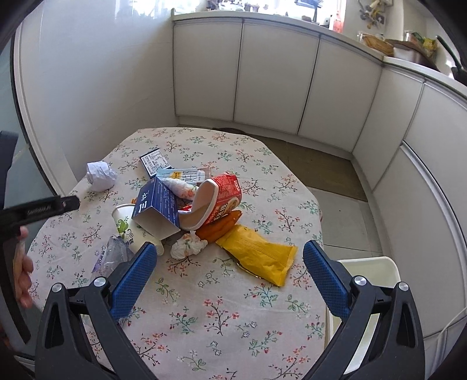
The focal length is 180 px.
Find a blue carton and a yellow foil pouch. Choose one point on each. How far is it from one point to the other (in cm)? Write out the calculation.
Blue carton: at (156, 212), depth ≈ 22.8 cm
Yellow foil pouch: at (270, 260), depth ≈ 26.2 cm
Offset in the image plane ≈ 17.9 cm
Depth offset = 26.2 - 22.8 = 3.4 cm
Distance = sqrt(offset in the image plane^2 + depth offset^2) = sqrt(17.9^2 + 3.4^2) = 18.2 cm
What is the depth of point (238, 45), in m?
0.71
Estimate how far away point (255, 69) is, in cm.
79.1
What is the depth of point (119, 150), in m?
0.48
